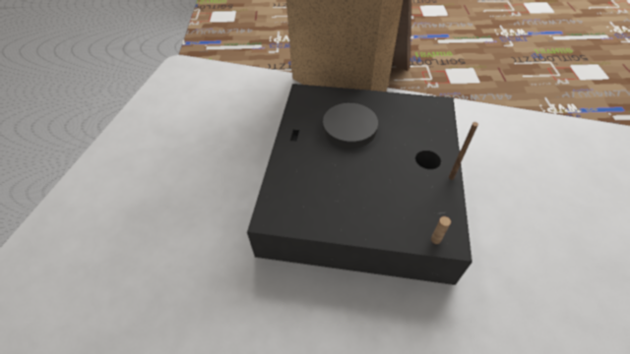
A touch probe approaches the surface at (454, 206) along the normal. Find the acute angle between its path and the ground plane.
90°
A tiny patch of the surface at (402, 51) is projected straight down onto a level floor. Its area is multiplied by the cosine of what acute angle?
71°
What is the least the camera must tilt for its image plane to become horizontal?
38°
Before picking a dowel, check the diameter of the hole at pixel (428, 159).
2 centimetres
